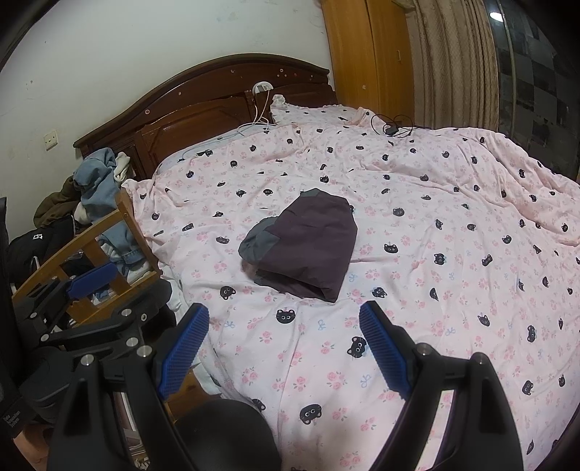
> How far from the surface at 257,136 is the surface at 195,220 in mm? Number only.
538
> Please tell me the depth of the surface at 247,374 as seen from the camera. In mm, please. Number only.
287
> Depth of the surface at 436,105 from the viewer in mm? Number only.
1290
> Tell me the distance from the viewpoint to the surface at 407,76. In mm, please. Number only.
1277
